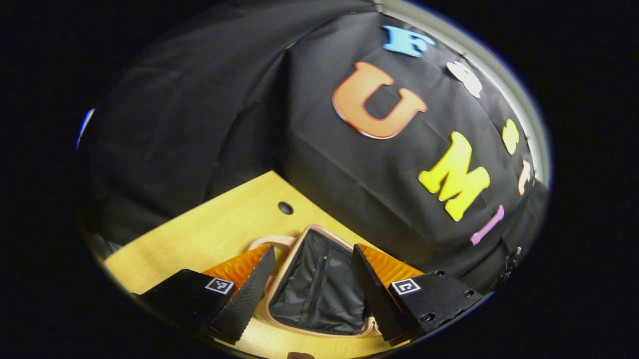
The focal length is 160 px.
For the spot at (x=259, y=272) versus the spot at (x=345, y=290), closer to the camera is the spot at (x=259, y=272).
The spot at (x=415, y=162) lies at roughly 48.5 centimetres from the camera.
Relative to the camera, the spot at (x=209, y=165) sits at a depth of 56.8 centimetres.
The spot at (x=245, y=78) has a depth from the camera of 40.6 centimetres.
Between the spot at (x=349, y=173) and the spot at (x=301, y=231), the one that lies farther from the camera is the spot at (x=349, y=173).
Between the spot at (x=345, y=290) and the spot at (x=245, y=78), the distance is 76.6 centimetres.
